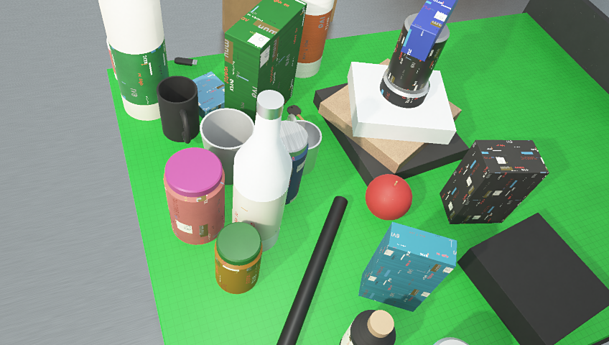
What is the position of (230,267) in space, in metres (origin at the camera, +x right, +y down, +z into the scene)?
(-0.097, 0.126, 0.611)

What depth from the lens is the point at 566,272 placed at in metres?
0.728

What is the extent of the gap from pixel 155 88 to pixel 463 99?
645 millimetres

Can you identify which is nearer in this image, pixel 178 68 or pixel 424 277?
pixel 424 277

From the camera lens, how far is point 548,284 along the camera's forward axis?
2.330 ft

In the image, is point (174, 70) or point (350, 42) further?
point (350, 42)

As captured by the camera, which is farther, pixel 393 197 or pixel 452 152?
pixel 452 152

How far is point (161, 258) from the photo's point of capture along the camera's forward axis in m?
0.702

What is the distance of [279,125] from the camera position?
53.4 cm

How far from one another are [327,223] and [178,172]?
0.852ft

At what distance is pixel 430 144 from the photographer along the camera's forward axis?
874mm

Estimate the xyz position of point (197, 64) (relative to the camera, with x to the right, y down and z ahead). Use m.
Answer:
(-0.222, -0.225, 0.964)

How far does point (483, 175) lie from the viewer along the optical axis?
27.81 inches

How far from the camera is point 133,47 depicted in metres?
0.723

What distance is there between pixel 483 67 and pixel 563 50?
26.3 cm

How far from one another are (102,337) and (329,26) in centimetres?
158.1

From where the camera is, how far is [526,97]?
1.052 m
